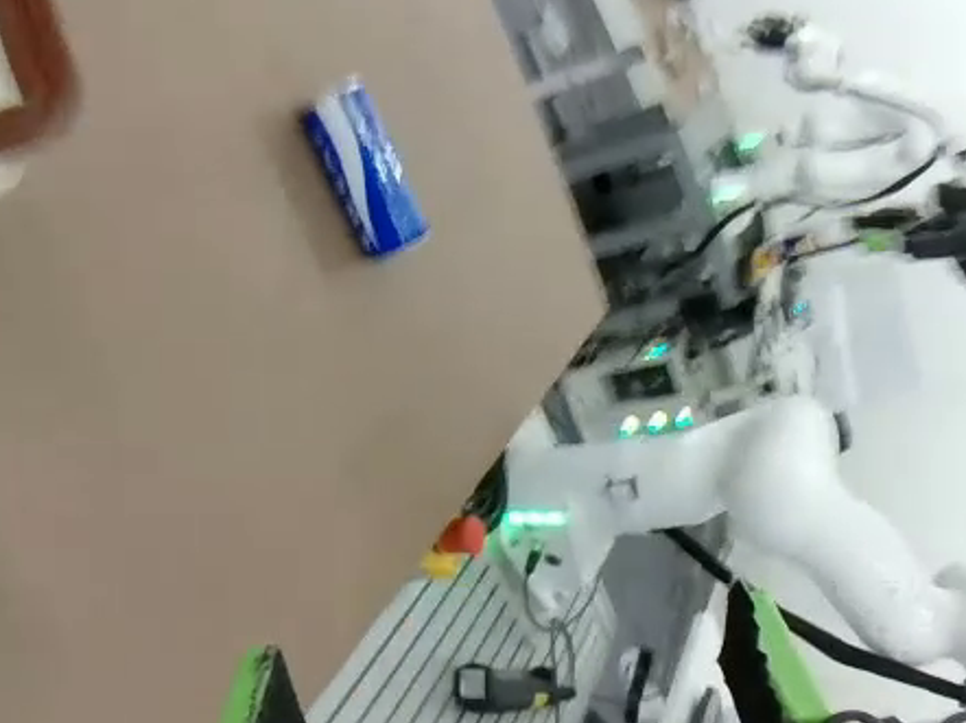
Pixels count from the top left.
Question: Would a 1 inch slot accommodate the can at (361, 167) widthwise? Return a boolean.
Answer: false

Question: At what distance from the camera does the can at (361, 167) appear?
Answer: ~0.558 meters

